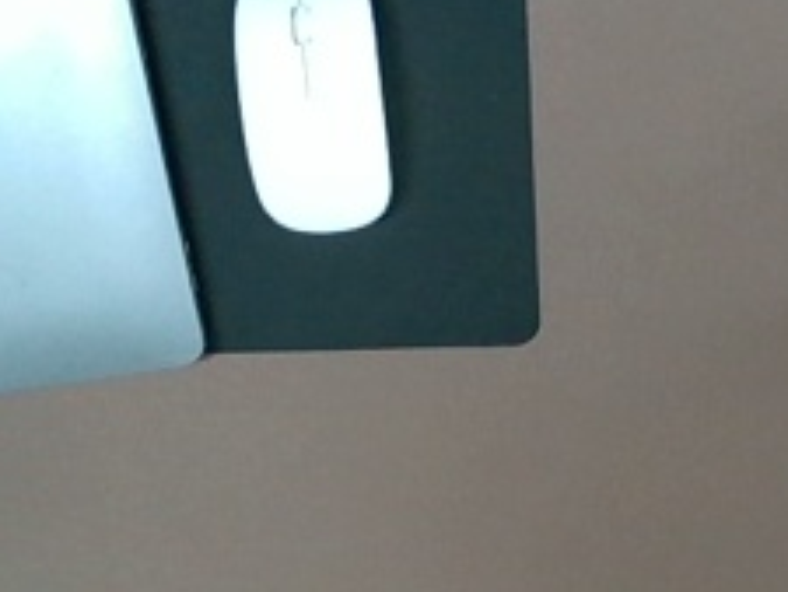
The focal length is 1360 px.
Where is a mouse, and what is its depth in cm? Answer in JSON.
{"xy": [309, 64], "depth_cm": 56.1}
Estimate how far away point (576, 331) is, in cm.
59.0
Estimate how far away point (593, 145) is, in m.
0.573
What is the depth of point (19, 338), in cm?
59.1
